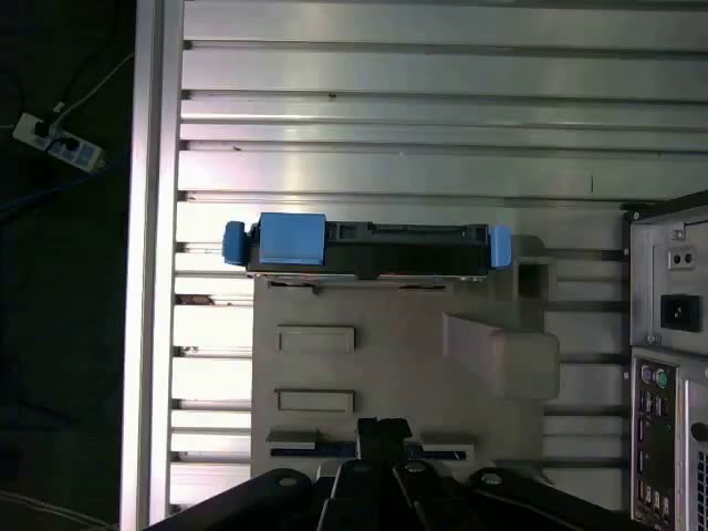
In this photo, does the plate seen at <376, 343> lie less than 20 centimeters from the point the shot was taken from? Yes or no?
No
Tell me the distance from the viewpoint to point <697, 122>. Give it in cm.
34.0
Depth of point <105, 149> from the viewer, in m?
1.174
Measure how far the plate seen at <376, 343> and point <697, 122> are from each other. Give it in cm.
30.5
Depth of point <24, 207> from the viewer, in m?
1.167
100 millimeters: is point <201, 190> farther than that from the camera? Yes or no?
Yes
